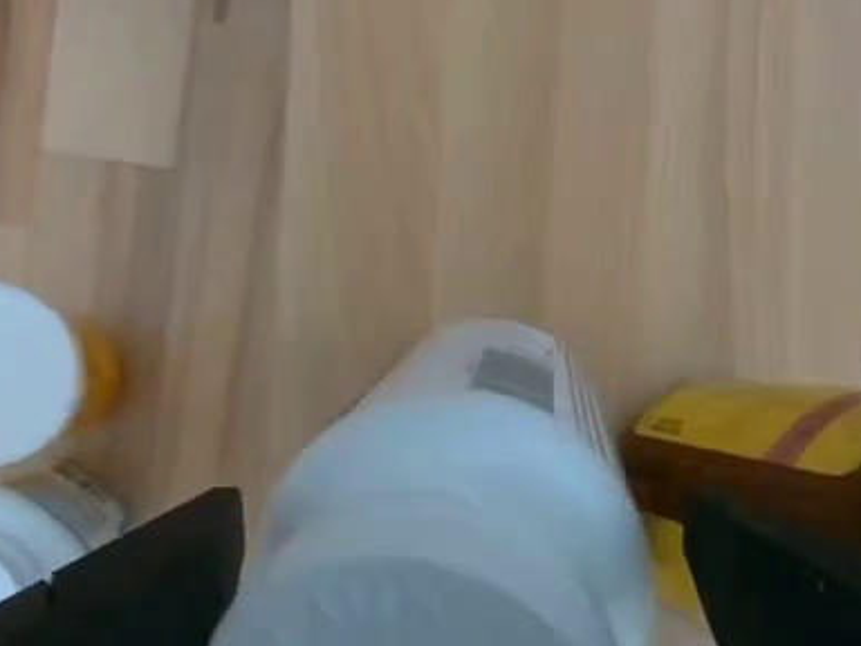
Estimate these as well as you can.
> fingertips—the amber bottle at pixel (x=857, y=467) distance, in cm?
7.9 cm
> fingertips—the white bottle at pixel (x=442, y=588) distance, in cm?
4.2 cm
